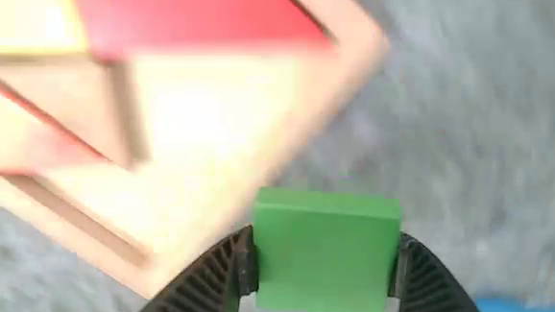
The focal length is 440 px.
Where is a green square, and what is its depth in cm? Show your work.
Position in the image: (326, 232)
Edge pixels: (257, 248), (396, 259)
Size in the image = √((396 − 257)² + (259 − 248)²) = 139 px
Actual size ≈ 3.8 cm
Distance = focal length × actual size / size in the image = 440 × 3.8 / 139 = 12.0 cm
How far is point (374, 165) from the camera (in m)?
0.15
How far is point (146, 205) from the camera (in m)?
0.15
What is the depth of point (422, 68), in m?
0.14
